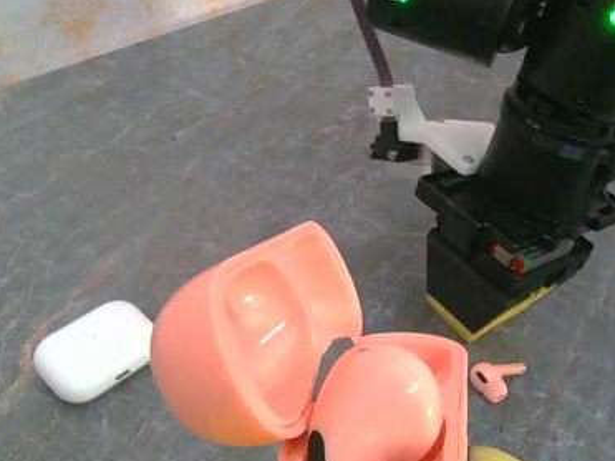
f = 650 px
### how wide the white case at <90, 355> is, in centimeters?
5.9 cm or so.

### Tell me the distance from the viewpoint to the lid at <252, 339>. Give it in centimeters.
Maybe 7.8 cm.

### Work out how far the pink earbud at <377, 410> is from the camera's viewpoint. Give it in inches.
It's about 2.8 in away.

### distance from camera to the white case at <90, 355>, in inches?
Roughly 13.0 in.

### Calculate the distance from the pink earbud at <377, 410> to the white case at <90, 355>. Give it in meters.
Close to 0.296 m.

